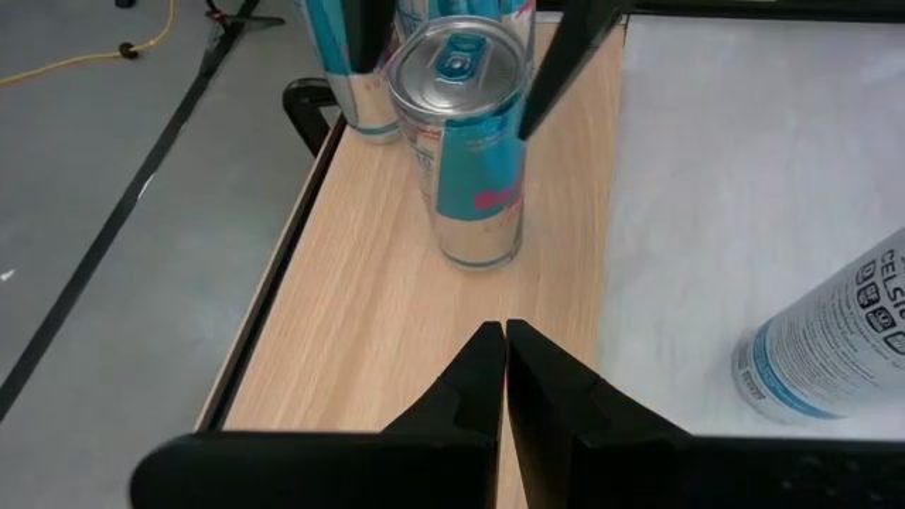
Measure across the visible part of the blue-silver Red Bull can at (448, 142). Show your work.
Real size ≈ 4.5 cm
Endpoints: (407, 142), (522, 142)
Size in the image = 522 - 407 = 115 px
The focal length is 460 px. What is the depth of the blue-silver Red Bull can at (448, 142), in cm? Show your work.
Distance = focal length · real size / size in the image = 460 · 4.5 / 115 = 18.0 cm
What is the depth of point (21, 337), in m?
1.365
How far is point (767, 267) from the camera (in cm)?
29.7
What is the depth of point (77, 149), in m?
1.703
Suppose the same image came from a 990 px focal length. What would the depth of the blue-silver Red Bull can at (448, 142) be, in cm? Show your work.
Distance = focal length · real size / size in the image = 990 · 4.5 / 115 = 38.7 cm
